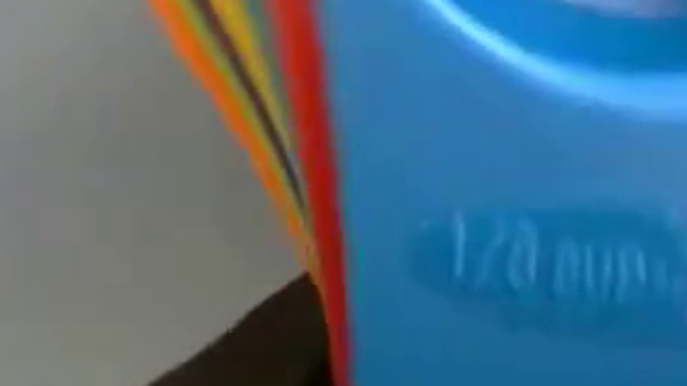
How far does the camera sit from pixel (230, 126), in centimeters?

The depth is 10.7 cm.

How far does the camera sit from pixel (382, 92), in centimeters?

The depth is 6.4 cm.

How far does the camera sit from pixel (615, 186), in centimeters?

The depth is 6.1 cm.

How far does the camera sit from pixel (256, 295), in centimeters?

The depth is 11.2 cm.

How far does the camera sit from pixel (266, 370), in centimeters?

The depth is 6.9 cm.

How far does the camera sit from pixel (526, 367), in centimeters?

The depth is 6.7 cm.

